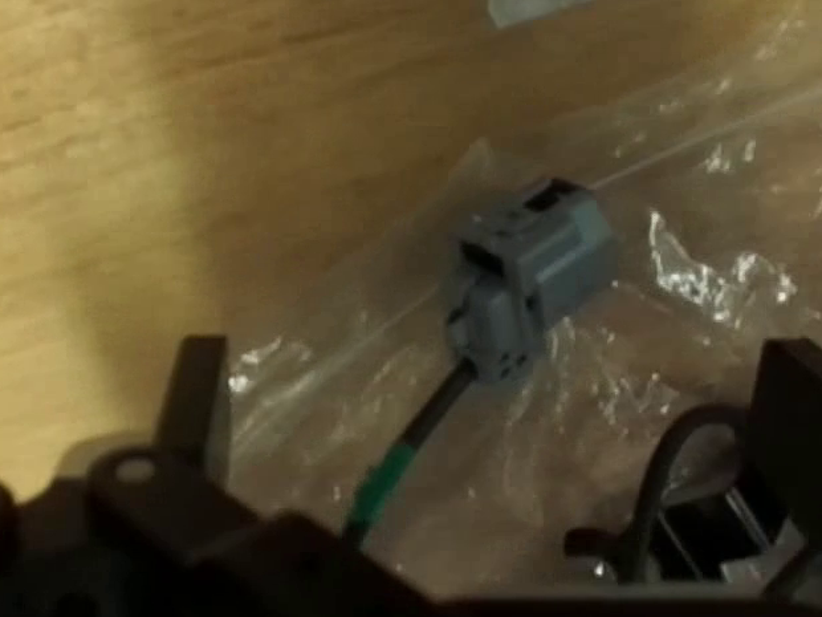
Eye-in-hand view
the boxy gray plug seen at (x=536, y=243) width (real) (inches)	1.0
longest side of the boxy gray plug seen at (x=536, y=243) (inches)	1.5
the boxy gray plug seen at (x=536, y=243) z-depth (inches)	6.7
